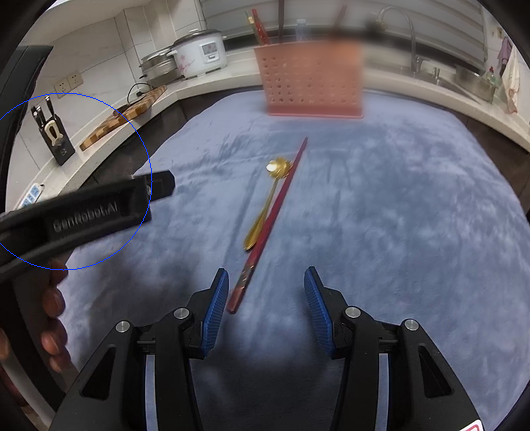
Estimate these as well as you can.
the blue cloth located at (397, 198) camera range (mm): 174
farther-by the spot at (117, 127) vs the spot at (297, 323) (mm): 332
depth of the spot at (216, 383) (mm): 105
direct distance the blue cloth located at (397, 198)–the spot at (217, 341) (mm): 204
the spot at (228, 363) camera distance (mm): 115
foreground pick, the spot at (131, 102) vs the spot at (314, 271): spot at (314, 271)
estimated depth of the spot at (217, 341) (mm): 126
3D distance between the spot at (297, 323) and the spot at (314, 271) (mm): 42
